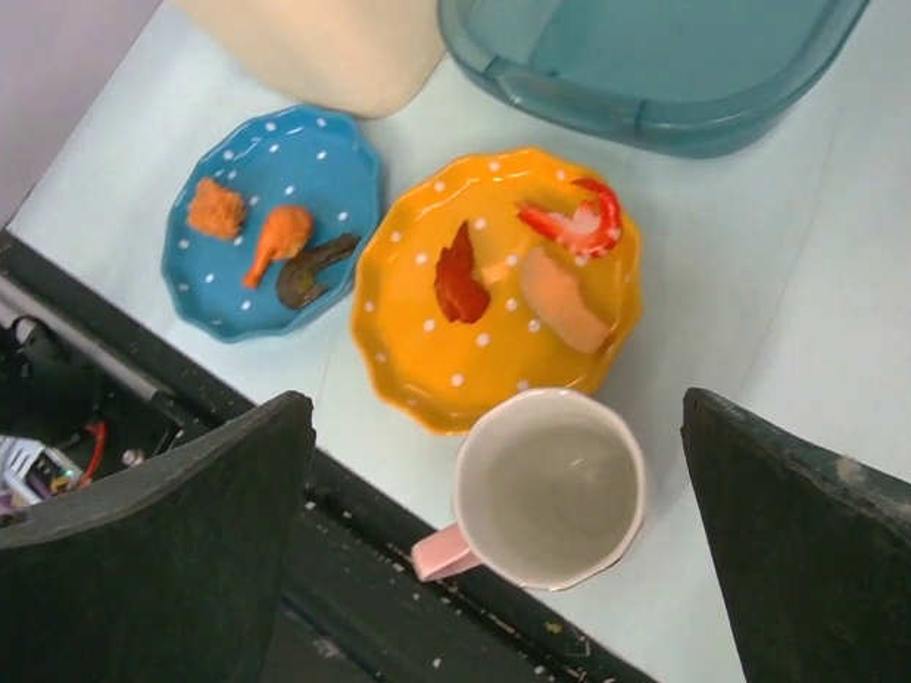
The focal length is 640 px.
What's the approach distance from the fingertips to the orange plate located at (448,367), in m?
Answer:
around 0.159 m
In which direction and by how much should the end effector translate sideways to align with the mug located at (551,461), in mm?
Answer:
right by 29 mm
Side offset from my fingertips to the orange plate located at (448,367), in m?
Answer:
left by 0.032 m
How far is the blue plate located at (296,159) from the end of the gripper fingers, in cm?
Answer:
around 42.2 cm
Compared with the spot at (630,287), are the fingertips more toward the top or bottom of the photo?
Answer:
bottom
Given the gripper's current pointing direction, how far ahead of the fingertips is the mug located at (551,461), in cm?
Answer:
around 8.0 cm
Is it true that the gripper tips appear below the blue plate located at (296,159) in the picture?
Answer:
yes
